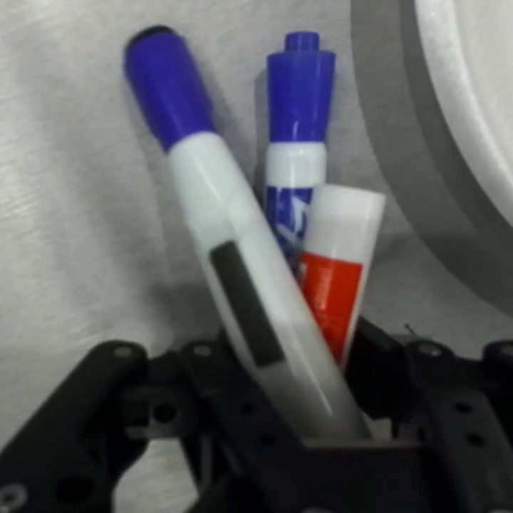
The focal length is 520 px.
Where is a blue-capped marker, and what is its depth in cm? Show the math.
Position in the image: (301, 66)
Endpoints: (298, 260), (301, 32)
Apparent size = √((301 - 298)² + (260 - 32)²) = 228 px
Real size ≈ 5.8 cm
Distance from the camera = focal length · real size / apparent size = 520 · 5.8 / 228 = 13.2 cm
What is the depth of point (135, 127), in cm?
15.5
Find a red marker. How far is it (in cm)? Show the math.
Position in the image: (345, 209)
Endpoints: (300, 265), (365, 281)
Apparent size = √((365 - 300)² + (281 - 265)²) = 67 px
Real size ≈ 1.6 cm
Distance from the camera = focal length · real size / apparent size = 520 · 1.6 / 67 = 12.4 cm
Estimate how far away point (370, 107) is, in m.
0.154
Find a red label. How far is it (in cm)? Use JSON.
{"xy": [329, 276], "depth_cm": 12.8}
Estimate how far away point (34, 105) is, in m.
0.154
